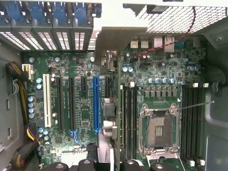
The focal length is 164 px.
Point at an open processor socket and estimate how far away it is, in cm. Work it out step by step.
Position in the image: (158, 129)
Opposite edges: (158, 108), (159, 152)
Apparent size = √((159 - 158)² + (152 - 108)²) = 44 px
Real size ≈ 8.2 cm
Distance = focal length × real size / apparent size = 164 × 8.2 / 44 = 30.6 cm
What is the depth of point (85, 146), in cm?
28.7
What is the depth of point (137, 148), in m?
0.299
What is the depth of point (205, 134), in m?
0.309
